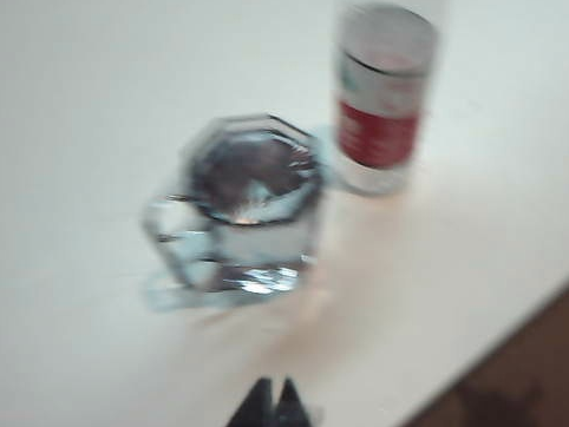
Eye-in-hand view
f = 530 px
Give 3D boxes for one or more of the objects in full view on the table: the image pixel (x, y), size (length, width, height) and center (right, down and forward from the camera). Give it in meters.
clear glass mug: [240, 214], [0.125, 0.080, 0.099], [-0.041, -0.001, 0.350] m

